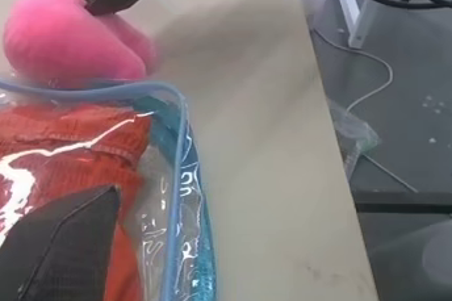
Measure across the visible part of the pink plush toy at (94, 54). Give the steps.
Actual size ≈ 8.4 cm
Opposite edges: (10, 13), (141, 78)
Size in pixels = √((141 − 10)² + (78 − 13)²) = 146 px
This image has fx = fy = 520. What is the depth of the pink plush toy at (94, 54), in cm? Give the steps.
Distance = focal length × actual size ÷ size in pixels = 520 × 8.4 ÷ 146 = 29.9 cm
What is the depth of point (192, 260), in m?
0.26
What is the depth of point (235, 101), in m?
0.34
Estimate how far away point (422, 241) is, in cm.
45.5
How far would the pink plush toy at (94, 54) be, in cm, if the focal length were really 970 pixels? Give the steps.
Distance = focal length × actual size ÷ size in pixels = 970 × 8.4 ÷ 146 = 55.8 cm
